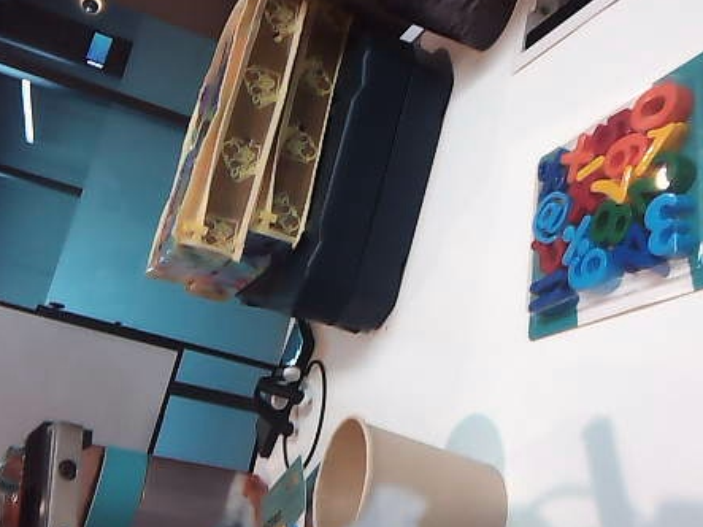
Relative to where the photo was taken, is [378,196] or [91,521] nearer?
[378,196]

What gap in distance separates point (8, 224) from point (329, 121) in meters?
2.931

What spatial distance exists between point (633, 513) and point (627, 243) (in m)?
0.128

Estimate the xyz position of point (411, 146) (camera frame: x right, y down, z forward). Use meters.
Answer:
(0.055, -0.107, 0.656)

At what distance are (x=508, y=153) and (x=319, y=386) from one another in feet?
1.197

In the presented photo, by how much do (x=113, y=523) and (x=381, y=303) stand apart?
376mm

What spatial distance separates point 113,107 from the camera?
3.114m

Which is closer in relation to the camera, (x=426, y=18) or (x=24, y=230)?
(x=426, y=18)

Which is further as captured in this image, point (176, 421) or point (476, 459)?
point (176, 421)

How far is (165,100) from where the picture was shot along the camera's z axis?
3.183 meters

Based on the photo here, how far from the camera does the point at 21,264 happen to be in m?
3.213

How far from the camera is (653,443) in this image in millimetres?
325

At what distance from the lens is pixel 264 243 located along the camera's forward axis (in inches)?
26.83

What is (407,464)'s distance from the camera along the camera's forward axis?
393 mm

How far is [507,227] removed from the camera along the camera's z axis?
1.646 feet

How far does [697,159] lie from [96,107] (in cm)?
324.8

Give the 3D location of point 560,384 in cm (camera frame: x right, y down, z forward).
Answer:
(11.6, 6.7, 39.8)

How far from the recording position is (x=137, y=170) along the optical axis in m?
3.076

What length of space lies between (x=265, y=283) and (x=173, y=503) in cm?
26.0

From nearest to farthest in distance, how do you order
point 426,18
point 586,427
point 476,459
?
point 586,427 < point 476,459 < point 426,18

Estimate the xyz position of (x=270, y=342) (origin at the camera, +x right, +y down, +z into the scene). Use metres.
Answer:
(-0.342, 0.332, 3.087)

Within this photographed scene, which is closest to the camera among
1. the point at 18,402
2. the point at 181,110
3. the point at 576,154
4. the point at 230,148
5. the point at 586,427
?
the point at 586,427

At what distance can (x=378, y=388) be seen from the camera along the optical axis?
63.7 centimetres
